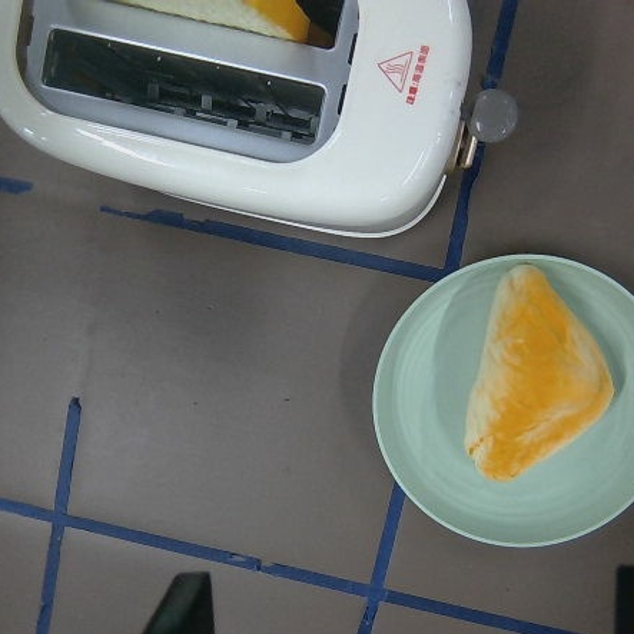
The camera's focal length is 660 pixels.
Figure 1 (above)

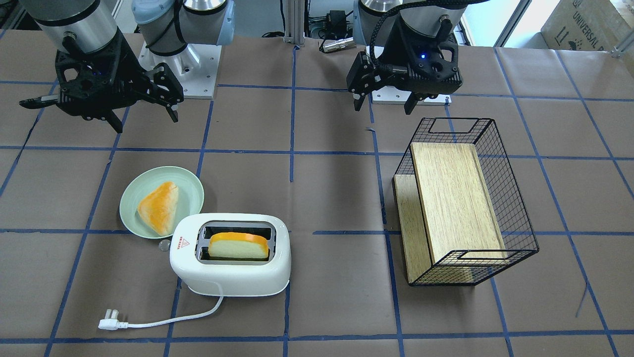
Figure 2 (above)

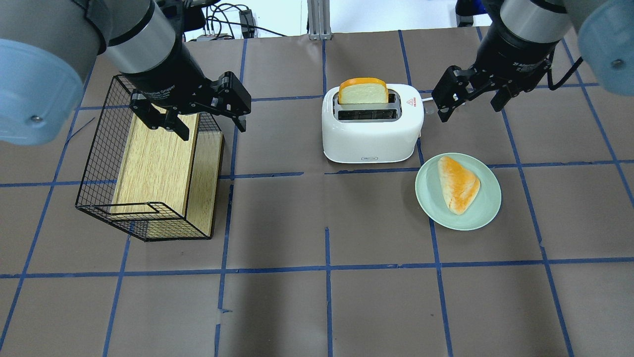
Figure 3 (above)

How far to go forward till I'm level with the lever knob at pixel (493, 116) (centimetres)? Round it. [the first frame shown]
16 cm
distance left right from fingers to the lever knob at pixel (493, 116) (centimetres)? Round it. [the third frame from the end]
5 cm to the right
